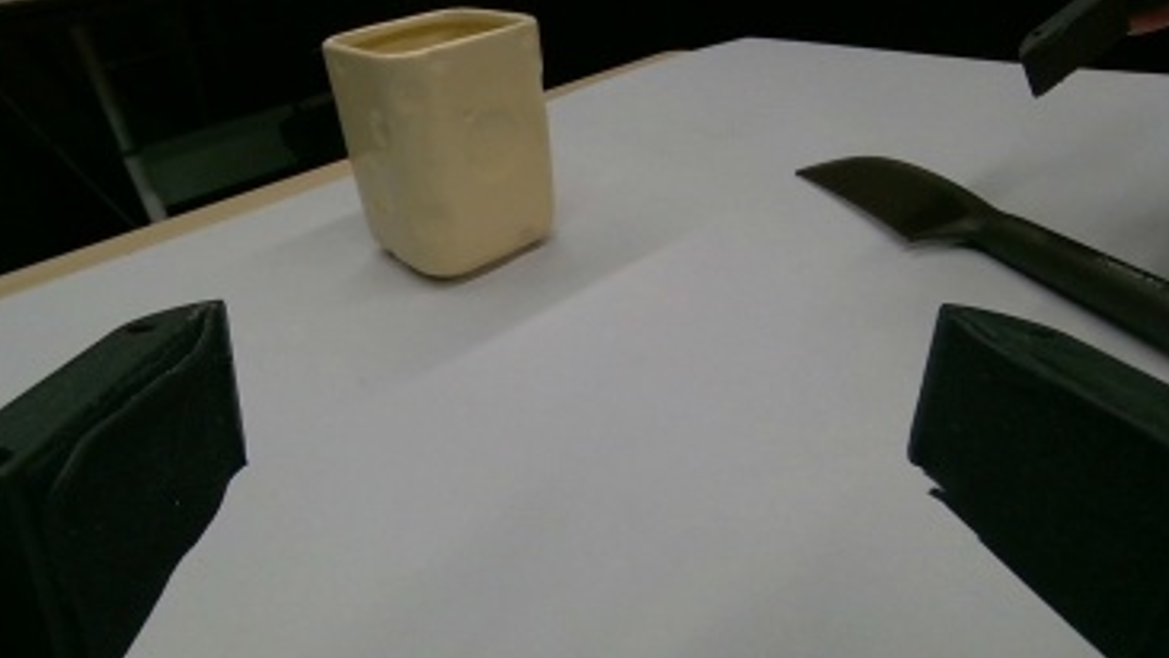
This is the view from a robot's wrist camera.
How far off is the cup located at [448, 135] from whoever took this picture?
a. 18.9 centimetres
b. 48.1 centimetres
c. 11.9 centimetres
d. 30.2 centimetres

d.

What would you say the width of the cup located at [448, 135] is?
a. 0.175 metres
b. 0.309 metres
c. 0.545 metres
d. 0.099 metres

d.

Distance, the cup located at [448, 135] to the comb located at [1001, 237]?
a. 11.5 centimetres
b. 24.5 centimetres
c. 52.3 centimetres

b.

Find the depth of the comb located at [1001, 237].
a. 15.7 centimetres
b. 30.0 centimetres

b.

